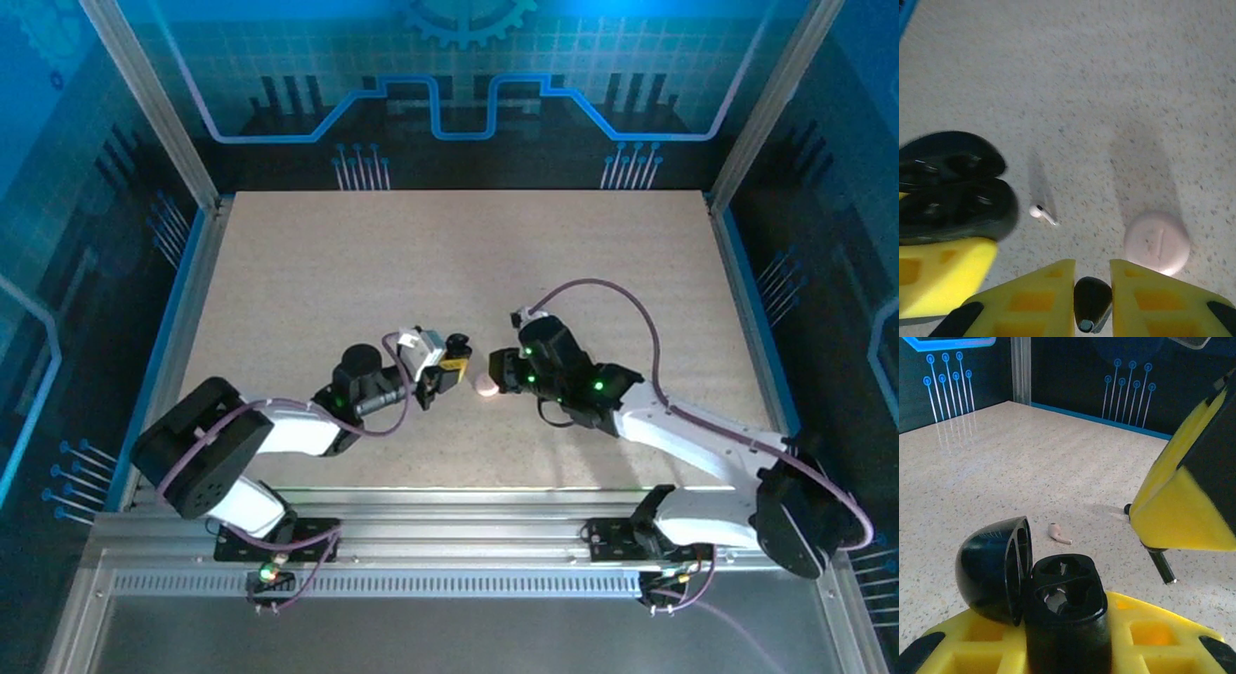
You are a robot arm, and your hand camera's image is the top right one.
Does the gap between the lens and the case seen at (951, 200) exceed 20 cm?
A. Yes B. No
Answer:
B
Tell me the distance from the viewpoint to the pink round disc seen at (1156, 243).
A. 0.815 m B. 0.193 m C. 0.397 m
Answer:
B
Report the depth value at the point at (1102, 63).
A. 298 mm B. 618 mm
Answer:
A
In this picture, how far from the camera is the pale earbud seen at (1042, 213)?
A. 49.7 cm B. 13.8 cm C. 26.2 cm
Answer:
C
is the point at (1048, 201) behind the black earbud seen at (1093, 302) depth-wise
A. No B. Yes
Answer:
B
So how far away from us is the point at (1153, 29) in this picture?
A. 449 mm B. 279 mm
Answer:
B
